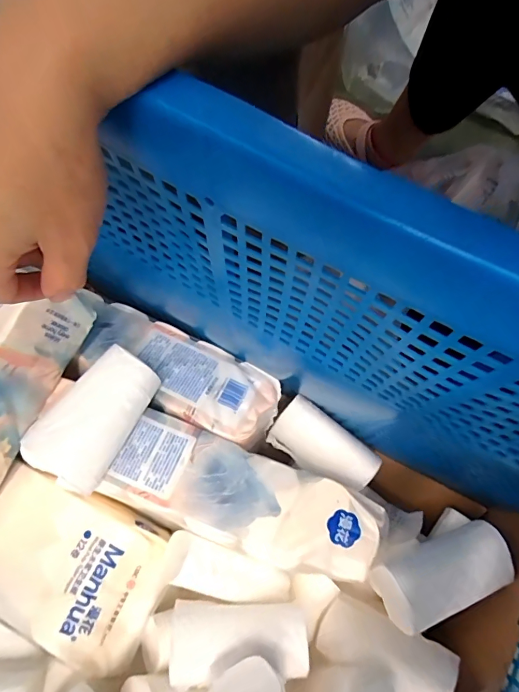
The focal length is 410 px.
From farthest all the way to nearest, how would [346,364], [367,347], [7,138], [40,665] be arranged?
1. [40,665]
2. [346,364]
3. [367,347]
4. [7,138]

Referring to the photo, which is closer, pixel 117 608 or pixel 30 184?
pixel 30 184

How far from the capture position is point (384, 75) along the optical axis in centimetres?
72.2

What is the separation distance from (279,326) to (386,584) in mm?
292

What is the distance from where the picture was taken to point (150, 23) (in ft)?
0.482

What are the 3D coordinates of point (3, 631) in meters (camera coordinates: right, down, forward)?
(-0.258, 0.287, 0.412)

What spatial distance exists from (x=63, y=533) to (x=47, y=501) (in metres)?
0.039

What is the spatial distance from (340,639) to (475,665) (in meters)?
0.126

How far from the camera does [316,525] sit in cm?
40.9

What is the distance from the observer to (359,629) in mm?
428

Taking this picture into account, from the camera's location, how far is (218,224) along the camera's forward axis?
21.2cm

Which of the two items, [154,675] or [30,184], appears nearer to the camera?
[30,184]

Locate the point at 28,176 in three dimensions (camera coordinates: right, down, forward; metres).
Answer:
(-0.087, -0.064, 0.154)

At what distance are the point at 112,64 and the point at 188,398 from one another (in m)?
0.348

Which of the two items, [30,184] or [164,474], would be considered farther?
[164,474]

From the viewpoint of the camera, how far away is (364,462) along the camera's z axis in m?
0.480

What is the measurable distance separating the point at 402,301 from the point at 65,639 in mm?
455

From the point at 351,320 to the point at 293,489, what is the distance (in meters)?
0.247

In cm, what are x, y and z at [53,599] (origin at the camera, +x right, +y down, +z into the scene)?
(-20.7, 25.4, 41.1)

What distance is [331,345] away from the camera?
0.287 m

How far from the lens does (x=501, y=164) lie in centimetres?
49.0

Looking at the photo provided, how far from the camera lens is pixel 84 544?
1.405 ft

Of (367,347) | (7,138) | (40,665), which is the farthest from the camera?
(40,665)
